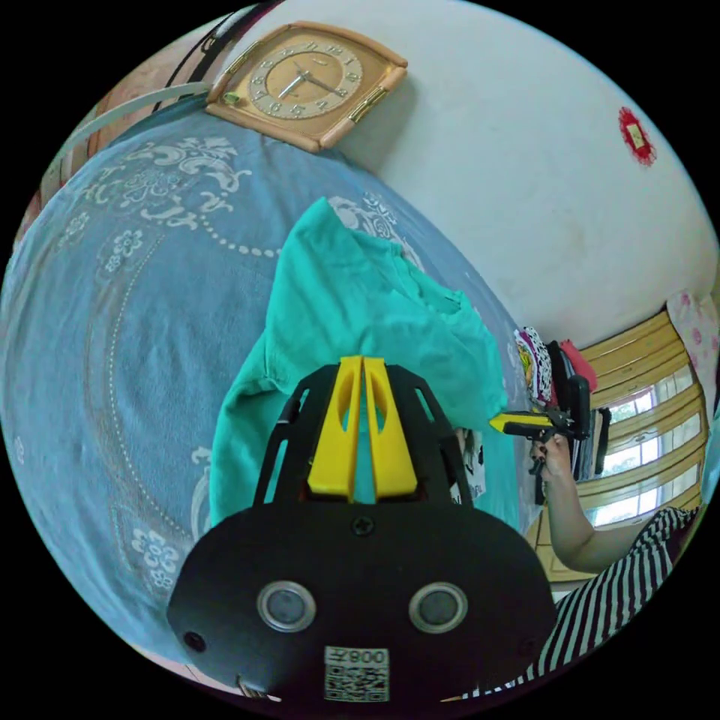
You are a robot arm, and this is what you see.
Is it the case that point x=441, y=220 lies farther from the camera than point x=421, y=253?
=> yes
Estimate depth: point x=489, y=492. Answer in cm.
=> ~39.4 centimeters
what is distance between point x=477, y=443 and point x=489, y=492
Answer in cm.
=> ~13.6 centimeters
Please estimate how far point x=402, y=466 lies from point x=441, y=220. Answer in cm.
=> ~92.2 centimeters
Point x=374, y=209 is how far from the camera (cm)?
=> ~45.1 centimeters
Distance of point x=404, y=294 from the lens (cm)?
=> ~38.3 centimeters
